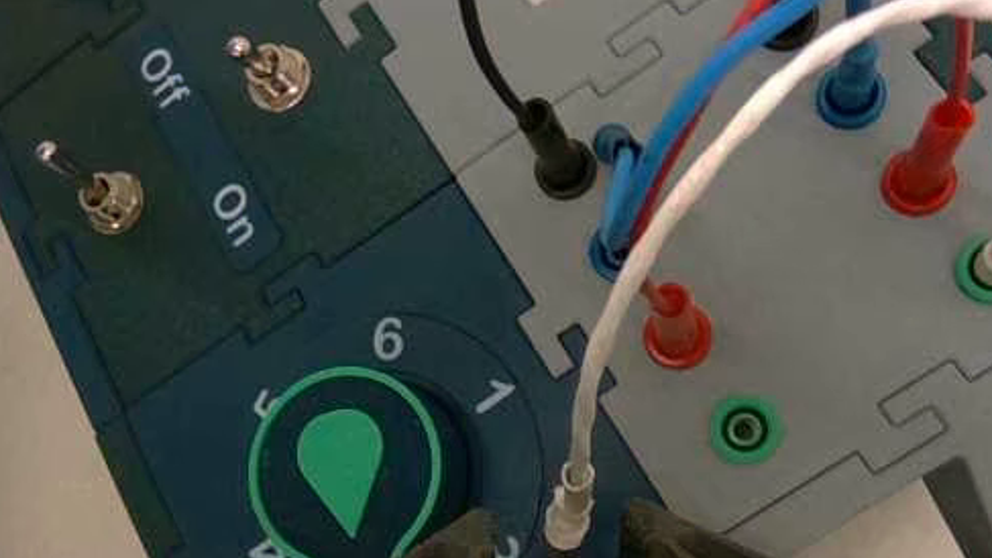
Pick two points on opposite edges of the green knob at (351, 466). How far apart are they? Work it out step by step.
True size ≈ 4.3 cm
Edge pixels: (263, 533), (433, 406)
Size in pixels = √((433 − 263)² + (533 − 406)²) = 212 px
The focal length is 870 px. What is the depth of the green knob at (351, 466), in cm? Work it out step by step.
Depth = focal length × true size ÷ size in pixels = 870 × 4.3 ÷ 212 = 17.6 cm
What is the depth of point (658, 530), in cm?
12.2
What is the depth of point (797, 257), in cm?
17.6
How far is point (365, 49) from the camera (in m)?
0.210
